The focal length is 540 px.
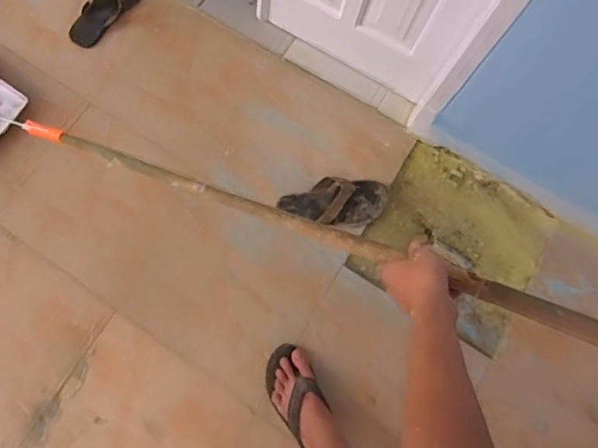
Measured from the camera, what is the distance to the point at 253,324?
4.417ft

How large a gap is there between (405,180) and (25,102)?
1.062 meters

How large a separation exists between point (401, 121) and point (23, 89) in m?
1.058

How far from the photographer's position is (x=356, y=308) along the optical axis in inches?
56.37

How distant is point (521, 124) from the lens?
1.313 m

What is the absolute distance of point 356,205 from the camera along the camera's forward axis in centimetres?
144.3

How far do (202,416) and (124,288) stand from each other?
0.351 metres

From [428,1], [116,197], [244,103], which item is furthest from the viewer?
[244,103]

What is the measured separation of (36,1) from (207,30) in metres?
0.545

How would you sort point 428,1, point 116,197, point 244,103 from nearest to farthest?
point 428,1 < point 116,197 < point 244,103

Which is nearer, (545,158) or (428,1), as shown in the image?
(428,1)

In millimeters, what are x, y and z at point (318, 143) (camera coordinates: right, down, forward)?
(49, -223, 1482)

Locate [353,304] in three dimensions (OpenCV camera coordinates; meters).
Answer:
(0.131, 0.196, 1.432)

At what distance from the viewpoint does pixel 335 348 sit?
1.390 metres

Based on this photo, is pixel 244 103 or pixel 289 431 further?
pixel 244 103

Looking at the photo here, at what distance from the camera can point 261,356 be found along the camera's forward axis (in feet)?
4.371

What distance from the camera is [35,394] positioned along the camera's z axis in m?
1.266

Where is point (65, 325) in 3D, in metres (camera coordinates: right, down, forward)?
(-0.566, 0.246, 1.297)

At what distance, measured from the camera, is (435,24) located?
1.261m

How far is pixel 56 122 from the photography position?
140.5 centimetres

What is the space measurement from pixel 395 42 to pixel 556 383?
903mm

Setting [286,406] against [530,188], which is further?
[530,188]

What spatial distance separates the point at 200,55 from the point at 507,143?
840 millimetres
